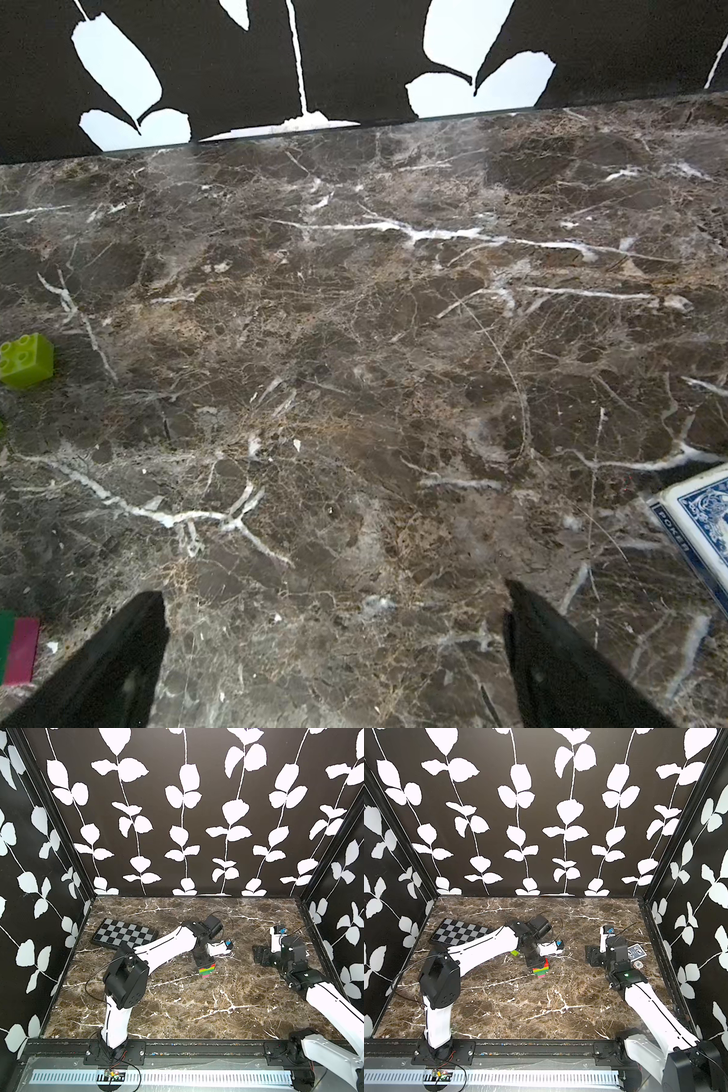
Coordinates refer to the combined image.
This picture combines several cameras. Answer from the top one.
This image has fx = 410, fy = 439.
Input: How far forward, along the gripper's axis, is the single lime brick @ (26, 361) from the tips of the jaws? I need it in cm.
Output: Approximately 22.9 centimeters.
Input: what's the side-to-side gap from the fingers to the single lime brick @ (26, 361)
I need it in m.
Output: Should be 0.245 meters left.
